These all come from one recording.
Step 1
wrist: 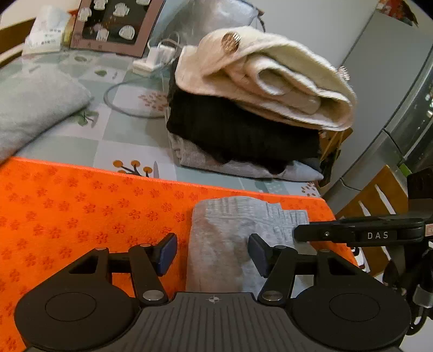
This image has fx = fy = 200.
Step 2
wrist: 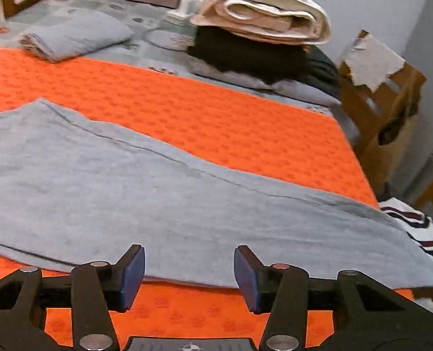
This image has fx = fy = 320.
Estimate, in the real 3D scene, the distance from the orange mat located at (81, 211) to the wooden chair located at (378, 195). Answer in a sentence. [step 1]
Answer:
The Euclidean distance from the orange mat located at (81, 211) to the wooden chair located at (378, 195) measures 1016 millimeters.
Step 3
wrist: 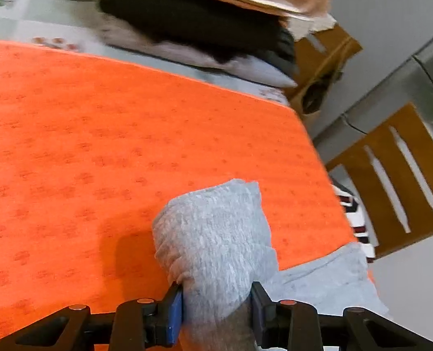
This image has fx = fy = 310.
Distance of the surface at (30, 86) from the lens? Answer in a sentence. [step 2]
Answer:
The distance from the camera to the surface at (30, 86) is 415 millimeters.
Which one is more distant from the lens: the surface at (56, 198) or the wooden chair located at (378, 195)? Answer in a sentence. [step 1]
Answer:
Out of the surface at (56, 198) and the wooden chair located at (378, 195), the one further from the camera is the wooden chair located at (378, 195).
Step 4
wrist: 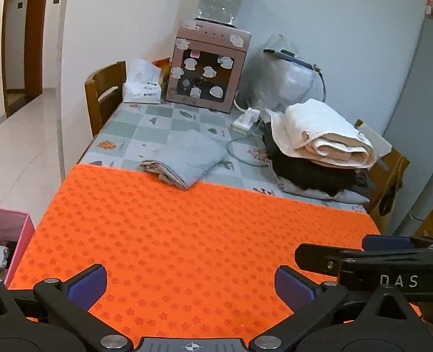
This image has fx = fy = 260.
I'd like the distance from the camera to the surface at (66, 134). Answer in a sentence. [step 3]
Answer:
The surface at (66, 134) is at a depth of 217 millimeters.
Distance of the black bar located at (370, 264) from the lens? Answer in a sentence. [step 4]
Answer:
The black bar located at (370, 264) sits 111 millimeters from the camera.
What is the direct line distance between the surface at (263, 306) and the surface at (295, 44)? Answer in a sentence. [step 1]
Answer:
The surface at (295, 44) lies at a distance from the surface at (263, 306) of about 216 millimeters.
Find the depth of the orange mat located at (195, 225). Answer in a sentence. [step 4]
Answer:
The orange mat located at (195, 225) sits 461 millimeters from the camera.
